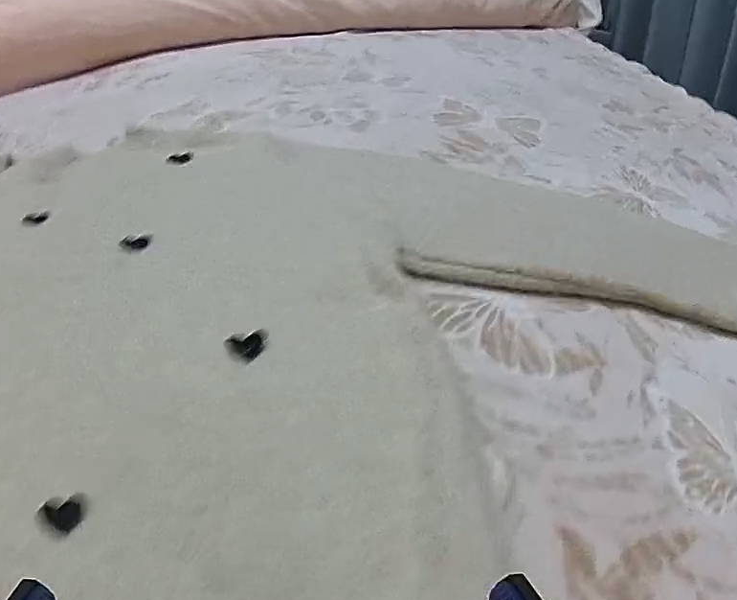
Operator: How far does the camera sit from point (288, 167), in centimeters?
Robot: 49.3 cm, roughly.
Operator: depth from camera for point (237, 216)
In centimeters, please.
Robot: The camera is 41.7 cm from point (237, 216).
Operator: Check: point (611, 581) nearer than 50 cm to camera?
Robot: Yep.
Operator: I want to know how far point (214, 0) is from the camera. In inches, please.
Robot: Close to 34.9 in.
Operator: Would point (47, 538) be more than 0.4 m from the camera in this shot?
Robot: Nope.
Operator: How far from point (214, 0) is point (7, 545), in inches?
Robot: Around 36.6 in, point to point.
